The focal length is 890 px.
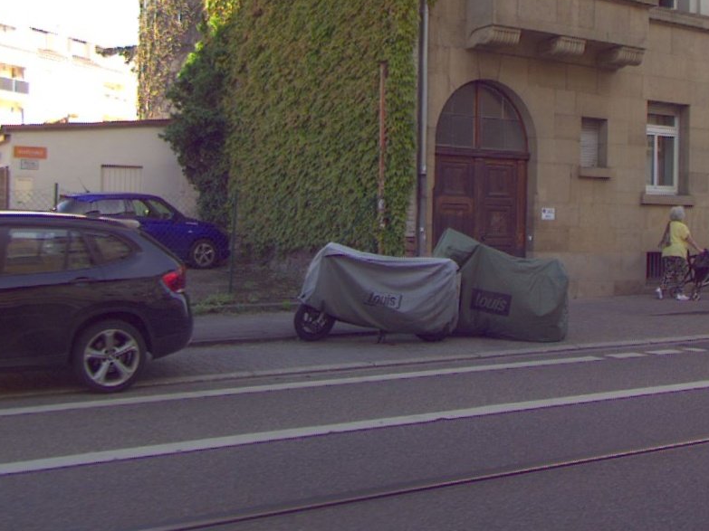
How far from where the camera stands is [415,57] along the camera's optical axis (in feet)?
46.9

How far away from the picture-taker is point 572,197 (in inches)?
640

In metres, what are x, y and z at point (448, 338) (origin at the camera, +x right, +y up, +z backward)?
(1.16, -0.86, -11.02)

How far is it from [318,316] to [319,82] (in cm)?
626

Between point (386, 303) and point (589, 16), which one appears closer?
point (386, 303)

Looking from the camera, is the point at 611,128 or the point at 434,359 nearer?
the point at 434,359

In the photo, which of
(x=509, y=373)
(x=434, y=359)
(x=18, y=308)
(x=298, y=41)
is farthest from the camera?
(x=298, y=41)

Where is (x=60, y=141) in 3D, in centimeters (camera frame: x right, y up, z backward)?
(-727, 296, -2193)

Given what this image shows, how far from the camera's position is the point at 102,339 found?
8.11m

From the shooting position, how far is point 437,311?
11032 millimetres

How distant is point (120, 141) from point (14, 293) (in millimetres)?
15633

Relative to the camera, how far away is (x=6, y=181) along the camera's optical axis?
21.4 meters

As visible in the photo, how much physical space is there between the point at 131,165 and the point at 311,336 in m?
13.5

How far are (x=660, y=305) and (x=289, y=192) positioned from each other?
713 cm

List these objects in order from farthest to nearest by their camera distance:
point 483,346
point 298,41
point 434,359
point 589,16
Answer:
1. point 298,41
2. point 589,16
3. point 483,346
4. point 434,359

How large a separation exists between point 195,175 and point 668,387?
1490 cm

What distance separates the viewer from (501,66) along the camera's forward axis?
1527 cm

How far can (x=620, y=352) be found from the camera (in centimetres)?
1035

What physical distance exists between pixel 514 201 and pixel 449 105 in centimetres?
299

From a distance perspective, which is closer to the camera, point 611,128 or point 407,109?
point 407,109

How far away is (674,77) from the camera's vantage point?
17.5 m

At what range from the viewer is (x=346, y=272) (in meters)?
10.7

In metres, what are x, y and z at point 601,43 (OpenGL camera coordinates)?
(4.47, 3.86, -15.87)
